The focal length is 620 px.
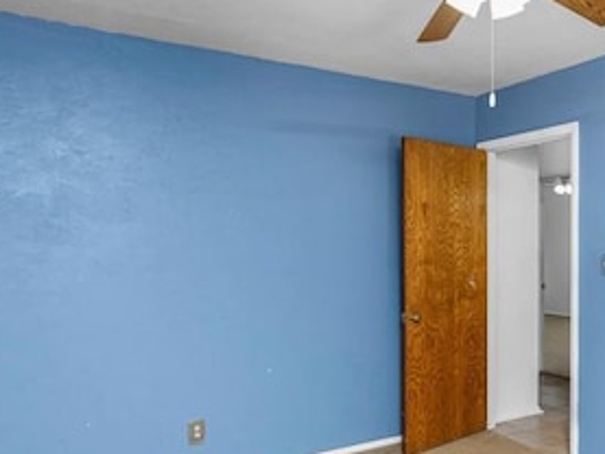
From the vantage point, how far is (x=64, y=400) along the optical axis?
10.8ft

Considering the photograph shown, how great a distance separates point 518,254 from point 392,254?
1.11m

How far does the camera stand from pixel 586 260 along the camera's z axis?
3.31 m

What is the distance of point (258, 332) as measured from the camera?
3666 millimetres

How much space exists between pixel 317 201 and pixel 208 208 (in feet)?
2.13

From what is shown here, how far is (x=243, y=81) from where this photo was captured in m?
3.68

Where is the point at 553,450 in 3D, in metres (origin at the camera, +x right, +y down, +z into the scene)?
(1.59, 1.42, 3.65)

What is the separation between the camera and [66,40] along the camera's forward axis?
132 inches

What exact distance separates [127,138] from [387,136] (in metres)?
1.56

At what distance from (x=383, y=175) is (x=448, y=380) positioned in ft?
4.63

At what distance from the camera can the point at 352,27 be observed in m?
3.10

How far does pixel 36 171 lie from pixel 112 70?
24.2 inches

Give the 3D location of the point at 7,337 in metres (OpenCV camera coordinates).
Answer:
(-1.31, 0.51, 3.22)

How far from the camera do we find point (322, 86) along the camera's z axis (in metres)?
3.88

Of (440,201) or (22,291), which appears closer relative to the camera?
(22,291)

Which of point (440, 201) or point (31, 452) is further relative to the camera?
point (440, 201)

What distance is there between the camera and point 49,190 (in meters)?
3.30

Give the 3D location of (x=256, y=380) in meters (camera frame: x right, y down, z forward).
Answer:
(-0.23, 0.88, 3.65)

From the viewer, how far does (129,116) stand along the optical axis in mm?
3439

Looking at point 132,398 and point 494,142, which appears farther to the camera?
point 494,142

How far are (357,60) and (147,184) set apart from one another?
52.9 inches
